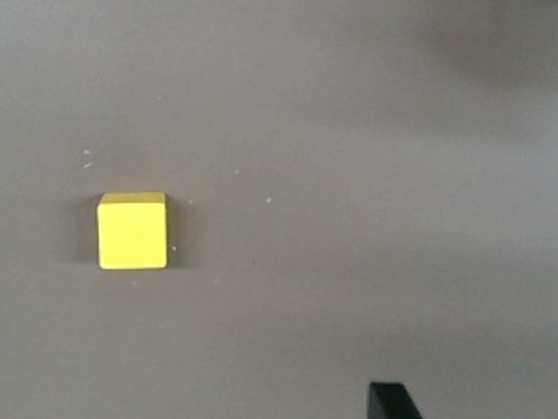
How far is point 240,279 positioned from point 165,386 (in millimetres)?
110

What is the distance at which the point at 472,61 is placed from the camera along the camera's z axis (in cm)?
57.7

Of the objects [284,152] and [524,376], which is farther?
[524,376]

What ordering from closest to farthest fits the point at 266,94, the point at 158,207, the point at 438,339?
the point at 158,207 → the point at 266,94 → the point at 438,339

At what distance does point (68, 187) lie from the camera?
557mm

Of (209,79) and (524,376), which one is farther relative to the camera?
(524,376)

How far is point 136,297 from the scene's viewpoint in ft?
1.90

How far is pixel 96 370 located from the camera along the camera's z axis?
58.7 cm

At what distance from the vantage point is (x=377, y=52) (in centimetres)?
56.7

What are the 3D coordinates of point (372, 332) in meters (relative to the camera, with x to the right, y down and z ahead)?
(0.076, 0.100, 0.609)

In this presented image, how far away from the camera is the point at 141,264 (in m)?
0.53

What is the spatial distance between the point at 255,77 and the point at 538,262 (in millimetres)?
282

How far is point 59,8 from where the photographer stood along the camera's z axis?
53.0 cm

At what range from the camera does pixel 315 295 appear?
0.60 meters

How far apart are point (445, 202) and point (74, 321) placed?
0.32m

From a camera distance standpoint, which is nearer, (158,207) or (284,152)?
(158,207)

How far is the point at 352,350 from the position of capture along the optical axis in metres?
0.61

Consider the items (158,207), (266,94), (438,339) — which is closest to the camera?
(158,207)

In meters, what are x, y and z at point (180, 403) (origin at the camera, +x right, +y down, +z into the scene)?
(-0.083, 0.160, 0.601)

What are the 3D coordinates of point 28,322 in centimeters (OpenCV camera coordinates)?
(-20.5, 9.3, 57.3)

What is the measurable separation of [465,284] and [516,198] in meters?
0.08

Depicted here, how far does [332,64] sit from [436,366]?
10.53 inches
